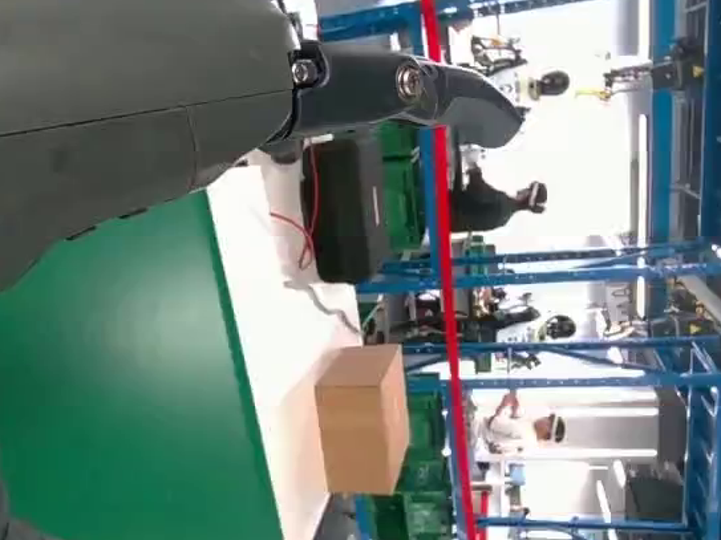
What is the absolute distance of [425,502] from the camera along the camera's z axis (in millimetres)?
2811

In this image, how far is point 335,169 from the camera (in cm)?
97.8

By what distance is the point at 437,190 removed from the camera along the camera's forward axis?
2.21 meters

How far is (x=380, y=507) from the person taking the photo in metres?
2.94

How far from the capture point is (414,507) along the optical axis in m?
2.83

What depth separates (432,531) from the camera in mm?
2849

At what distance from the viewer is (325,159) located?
0.97 metres
